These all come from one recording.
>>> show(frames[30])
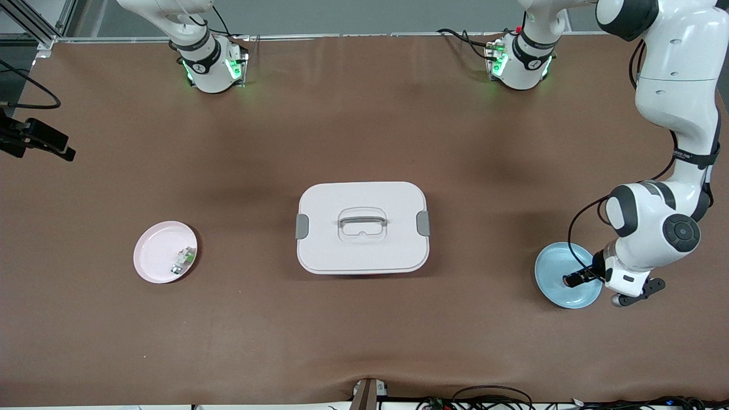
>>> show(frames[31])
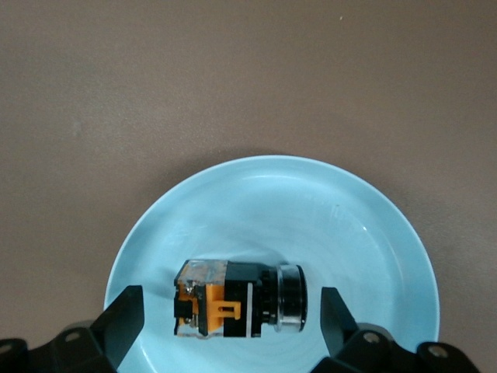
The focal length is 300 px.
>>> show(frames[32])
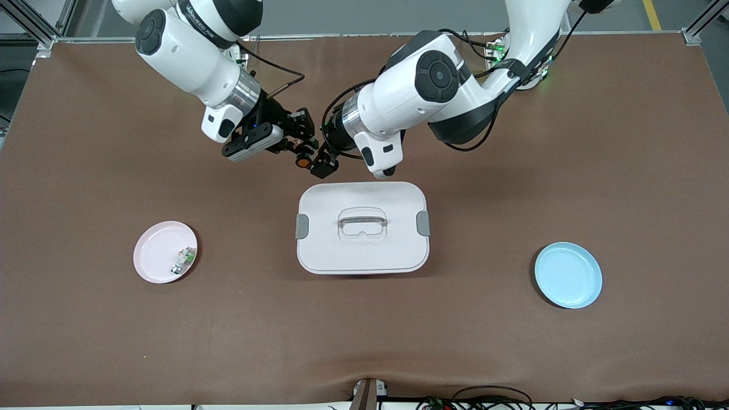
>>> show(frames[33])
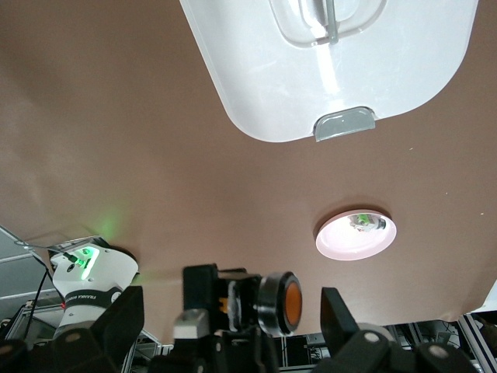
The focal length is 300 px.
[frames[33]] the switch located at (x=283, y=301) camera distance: 293 mm
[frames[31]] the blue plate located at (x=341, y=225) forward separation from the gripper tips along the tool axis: 16 mm
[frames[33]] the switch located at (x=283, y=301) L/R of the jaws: right
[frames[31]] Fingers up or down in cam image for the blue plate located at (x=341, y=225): up
